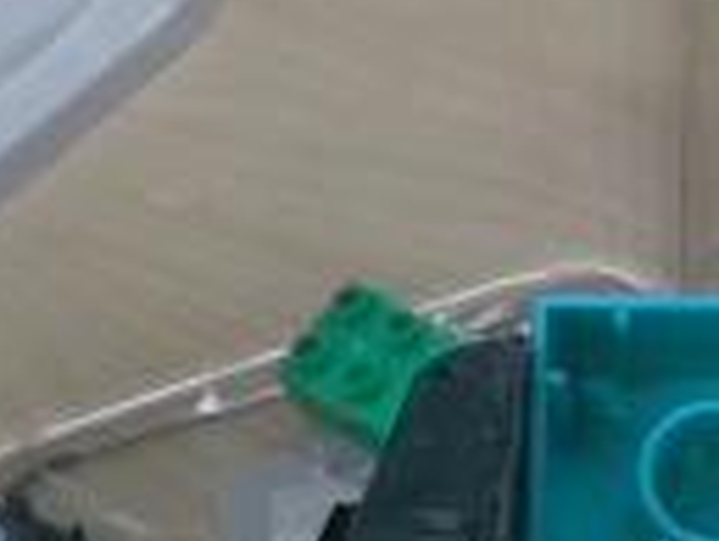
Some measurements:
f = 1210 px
Who is nearer to the camera, the spot at [576, 309] or the spot at [688, 220]? Answer: The spot at [576, 309].
what depth is the spot at [30, 409] at Answer: 34.3 cm.
In this photo, does the spot at [41, 287] lie less than 58 cm from the point the shot was taken from? Answer: Yes.
